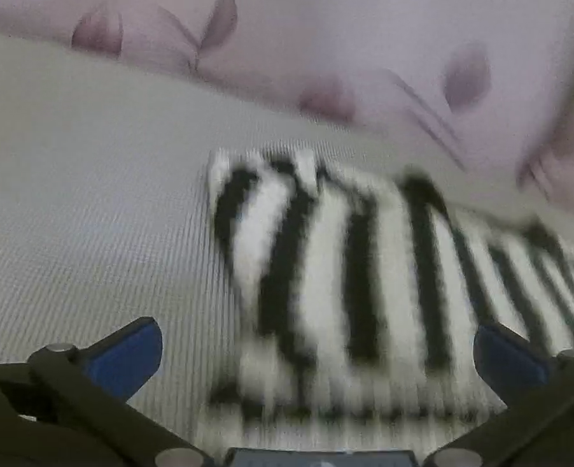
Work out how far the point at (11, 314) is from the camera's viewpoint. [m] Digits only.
0.180
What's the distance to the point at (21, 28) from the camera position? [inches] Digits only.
16.3
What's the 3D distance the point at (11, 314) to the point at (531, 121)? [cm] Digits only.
55.2
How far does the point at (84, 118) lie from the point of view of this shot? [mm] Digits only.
331
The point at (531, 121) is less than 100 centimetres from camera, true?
Yes
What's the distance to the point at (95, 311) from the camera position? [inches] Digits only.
7.9
